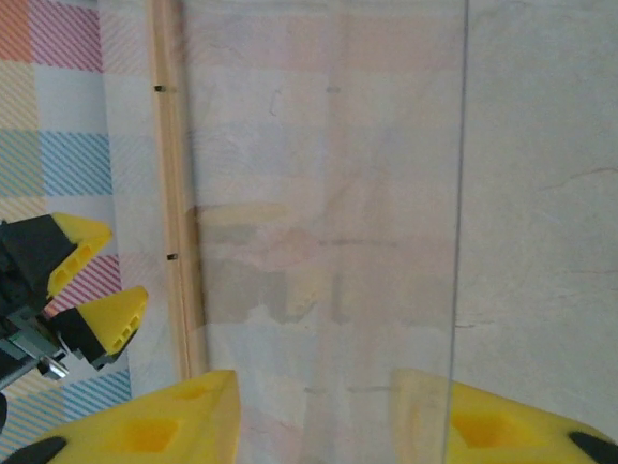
d(pixel (254, 285), pixel (111, 354)) (centimetres):
18
pixel (290, 86)–pixel (586, 2) distance (centimetres):
14
camera range to pixel (586, 2) (centimetres):
11
